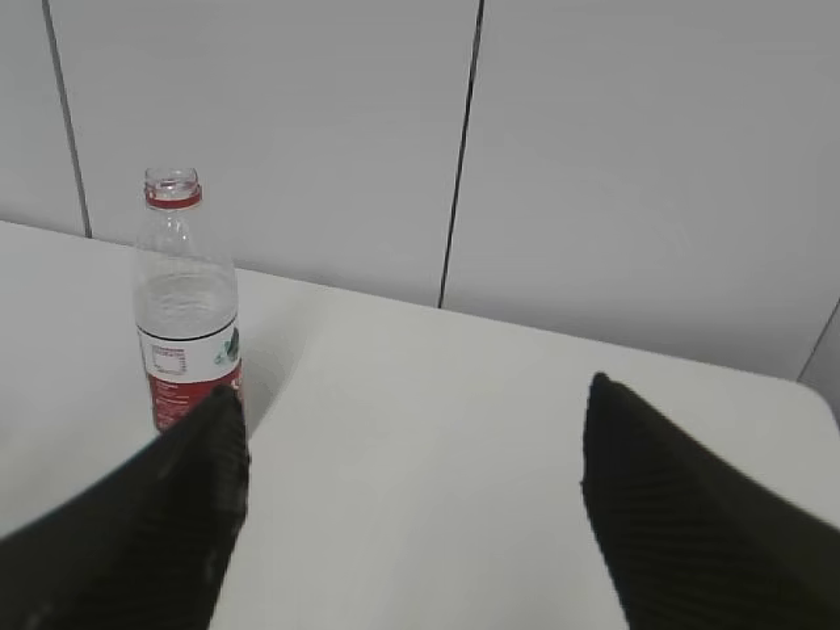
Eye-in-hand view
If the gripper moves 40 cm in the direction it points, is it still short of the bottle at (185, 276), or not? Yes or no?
no

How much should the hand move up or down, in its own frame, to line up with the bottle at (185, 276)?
down 8.2 cm

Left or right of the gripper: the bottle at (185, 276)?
left

